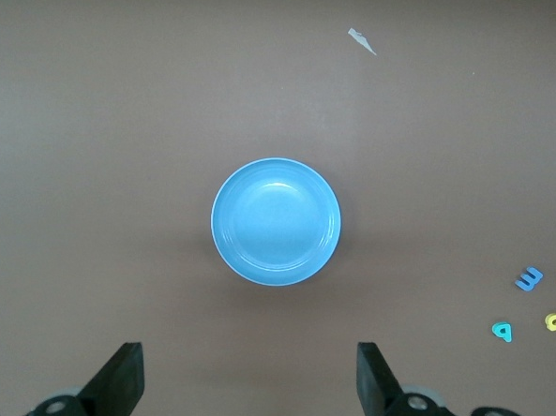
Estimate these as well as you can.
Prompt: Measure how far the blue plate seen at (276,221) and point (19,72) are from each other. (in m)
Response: The distance is about 0.46 metres.

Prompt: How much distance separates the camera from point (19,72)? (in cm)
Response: Depth: 56 centimetres.

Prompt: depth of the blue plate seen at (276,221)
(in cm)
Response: About 57 centimetres.

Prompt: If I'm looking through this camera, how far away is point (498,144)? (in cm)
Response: Roughly 55 centimetres from the viewpoint.

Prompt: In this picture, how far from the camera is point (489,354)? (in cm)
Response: Its depth is about 59 centimetres.

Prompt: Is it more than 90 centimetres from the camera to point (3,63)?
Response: no

